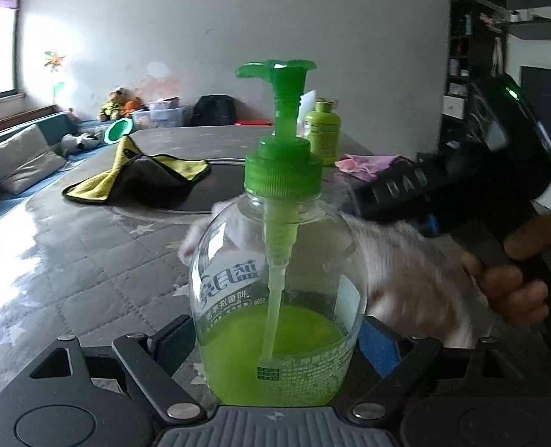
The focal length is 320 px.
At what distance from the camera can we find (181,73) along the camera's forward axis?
2.412 m

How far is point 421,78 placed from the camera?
2.445 m

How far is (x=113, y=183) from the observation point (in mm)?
421

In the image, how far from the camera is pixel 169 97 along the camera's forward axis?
2.490m

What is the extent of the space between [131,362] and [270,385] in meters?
0.053

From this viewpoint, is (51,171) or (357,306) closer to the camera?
(357,306)

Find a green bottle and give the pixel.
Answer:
[321, 135]

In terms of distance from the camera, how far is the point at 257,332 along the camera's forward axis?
0.334ft

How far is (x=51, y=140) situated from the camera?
6.666 feet

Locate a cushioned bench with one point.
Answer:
(13,199)

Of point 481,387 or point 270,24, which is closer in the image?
point 481,387

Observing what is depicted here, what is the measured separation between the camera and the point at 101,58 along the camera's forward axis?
2253 mm

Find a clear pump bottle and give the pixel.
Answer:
(276, 284)

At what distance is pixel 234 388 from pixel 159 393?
5.4 cm

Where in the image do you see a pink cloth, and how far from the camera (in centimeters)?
(365, 165), 53.5 centimeters

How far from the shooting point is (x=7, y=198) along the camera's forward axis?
135.7 centimetres

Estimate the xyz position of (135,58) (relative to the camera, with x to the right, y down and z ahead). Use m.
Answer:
(-1.212, -1.458, 2.310)

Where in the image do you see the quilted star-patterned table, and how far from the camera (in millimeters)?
(62, 267), 273 millimeters

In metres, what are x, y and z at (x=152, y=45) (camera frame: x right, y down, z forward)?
(-1.050, -1.546, 2.279)

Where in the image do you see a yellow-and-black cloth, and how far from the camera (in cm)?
[139, 182], 44.4 cm

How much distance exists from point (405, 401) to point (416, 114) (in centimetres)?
302.2

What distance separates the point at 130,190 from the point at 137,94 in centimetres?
250.7

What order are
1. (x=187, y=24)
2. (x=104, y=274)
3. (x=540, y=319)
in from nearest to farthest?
(x=540, y=319), (x=104, y=274), (x=187, y=24)
